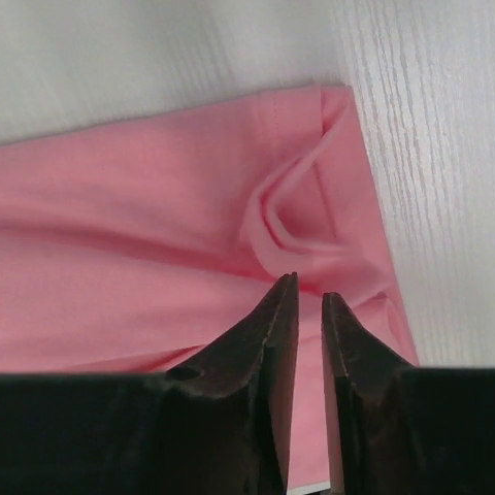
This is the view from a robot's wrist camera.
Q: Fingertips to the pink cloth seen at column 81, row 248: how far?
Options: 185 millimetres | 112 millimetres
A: 112 millimetres
